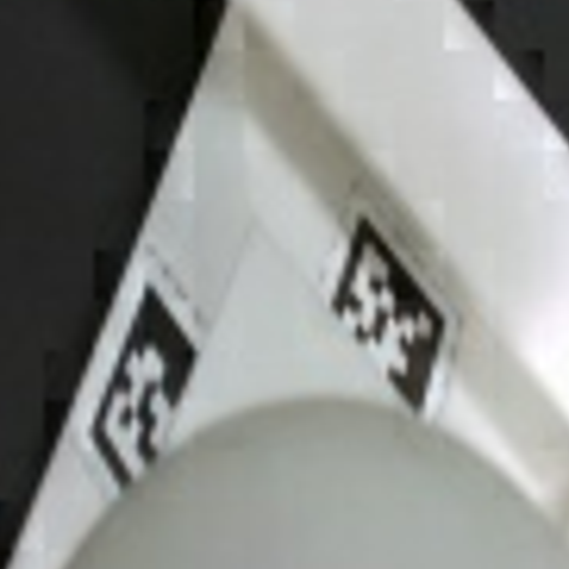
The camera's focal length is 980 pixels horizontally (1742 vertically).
The offset in depth of the white wall at (378,3) relative to point (240,315) is 0.032 m.
The camera's distance to point (528,297) comes out to 0.169 m.
Straight-line distance, point (71,253) to the white wall at (378,3): 0.068 m.
From where the picture was taken, point (71,253) is about 0.194 m away.
From the viewpoint of this photo, point (103,322) is 0.195 m away.
Measured point to point, point (103,322) and point (403,359) are 0.059 m apart.
